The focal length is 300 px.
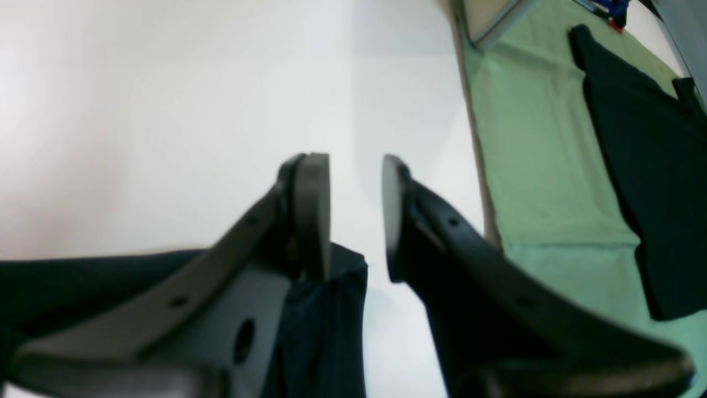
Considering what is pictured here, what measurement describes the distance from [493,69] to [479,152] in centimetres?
11.6

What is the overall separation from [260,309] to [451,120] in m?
0.288

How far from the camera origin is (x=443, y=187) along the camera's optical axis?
28.6cm

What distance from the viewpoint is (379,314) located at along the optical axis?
225 millimetres

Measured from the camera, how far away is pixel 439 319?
82mm

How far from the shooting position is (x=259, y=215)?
0.085m

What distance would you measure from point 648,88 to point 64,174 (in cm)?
86.7

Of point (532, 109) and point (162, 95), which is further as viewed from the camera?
point (532, 109)

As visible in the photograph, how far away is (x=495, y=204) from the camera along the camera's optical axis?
0.297 metres

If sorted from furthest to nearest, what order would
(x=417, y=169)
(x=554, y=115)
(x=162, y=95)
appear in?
1. (x=554, y=115)
2. (x=417, y=169)
3. (x=162, y=95)

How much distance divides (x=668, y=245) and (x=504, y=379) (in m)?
0.532

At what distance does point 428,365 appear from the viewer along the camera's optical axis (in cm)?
23.0

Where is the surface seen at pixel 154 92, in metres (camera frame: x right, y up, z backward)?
(-0.137, 0.074, -0.207)

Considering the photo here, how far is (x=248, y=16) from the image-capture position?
25.6cm

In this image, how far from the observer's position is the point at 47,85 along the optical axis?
0.595 feet

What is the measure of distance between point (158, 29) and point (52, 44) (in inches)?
2.51

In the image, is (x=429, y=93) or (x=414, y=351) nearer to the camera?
(x=414, y=351)

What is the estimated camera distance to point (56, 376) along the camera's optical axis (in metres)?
0.039

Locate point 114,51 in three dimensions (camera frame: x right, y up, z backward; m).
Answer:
(-0.163, 0.100, -0.203)

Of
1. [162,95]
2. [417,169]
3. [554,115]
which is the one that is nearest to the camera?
[162,95]

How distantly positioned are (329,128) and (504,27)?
0.787ft

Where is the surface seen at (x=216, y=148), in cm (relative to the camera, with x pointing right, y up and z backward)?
(-9.7, 3.6, -21.2)
